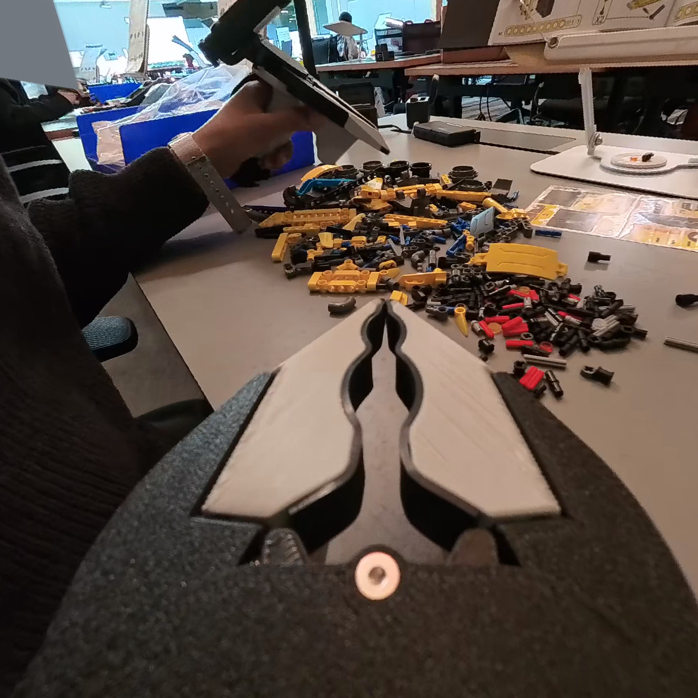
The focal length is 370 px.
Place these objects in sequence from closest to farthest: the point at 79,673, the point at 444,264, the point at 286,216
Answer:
the point at 79,673
the point at 444,264
the point at 286,216

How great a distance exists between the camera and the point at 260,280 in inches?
13.30

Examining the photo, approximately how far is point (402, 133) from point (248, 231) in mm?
514

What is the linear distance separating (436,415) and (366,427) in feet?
0.381

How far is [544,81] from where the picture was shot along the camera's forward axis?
5.191 feet

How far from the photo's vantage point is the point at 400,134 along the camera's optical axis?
0.758 m

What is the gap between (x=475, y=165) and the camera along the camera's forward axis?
0.536m

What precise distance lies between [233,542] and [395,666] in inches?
1.21

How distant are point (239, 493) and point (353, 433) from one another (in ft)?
0.079

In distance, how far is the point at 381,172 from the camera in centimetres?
50.5

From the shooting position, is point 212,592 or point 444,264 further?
point 444,264

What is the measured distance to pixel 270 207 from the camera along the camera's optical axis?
46.5cm

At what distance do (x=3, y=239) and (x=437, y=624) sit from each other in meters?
0.249

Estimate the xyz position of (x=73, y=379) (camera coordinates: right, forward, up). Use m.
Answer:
(-0.150, 0.227, -0.016)

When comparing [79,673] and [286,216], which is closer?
[79,673]

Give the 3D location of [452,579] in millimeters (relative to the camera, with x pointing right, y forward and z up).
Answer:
(15, 51, -32)

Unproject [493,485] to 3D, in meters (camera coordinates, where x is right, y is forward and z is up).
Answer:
(0.027, 0.067, -0.025)

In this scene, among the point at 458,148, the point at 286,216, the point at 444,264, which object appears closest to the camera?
the point at 444,264

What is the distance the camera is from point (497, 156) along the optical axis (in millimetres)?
562

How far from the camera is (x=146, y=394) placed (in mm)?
1085

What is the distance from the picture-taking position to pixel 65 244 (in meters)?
0.356

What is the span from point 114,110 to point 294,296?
0.540 meters
